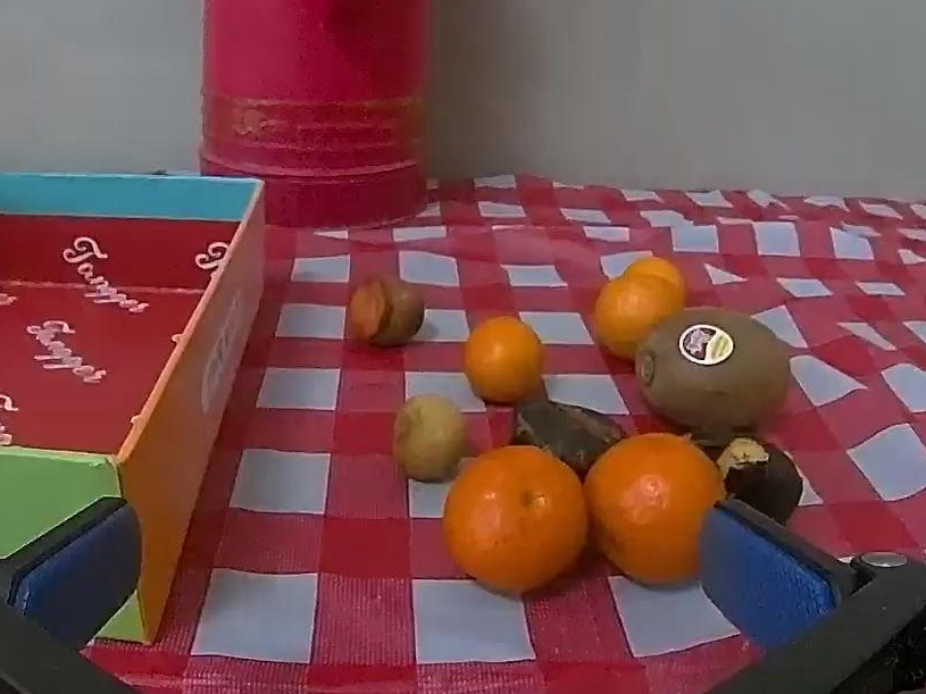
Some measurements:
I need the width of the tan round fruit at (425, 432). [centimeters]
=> 2.3 cm
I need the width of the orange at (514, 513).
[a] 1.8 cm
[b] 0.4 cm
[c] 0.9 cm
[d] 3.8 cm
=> d
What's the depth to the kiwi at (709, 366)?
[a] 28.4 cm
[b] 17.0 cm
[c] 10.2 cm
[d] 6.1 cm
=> a
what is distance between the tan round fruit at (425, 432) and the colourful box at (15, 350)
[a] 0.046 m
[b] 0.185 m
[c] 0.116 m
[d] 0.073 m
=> b
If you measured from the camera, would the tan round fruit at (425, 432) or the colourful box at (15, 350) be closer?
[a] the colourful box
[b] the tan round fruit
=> b
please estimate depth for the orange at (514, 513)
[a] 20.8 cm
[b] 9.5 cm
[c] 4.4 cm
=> a
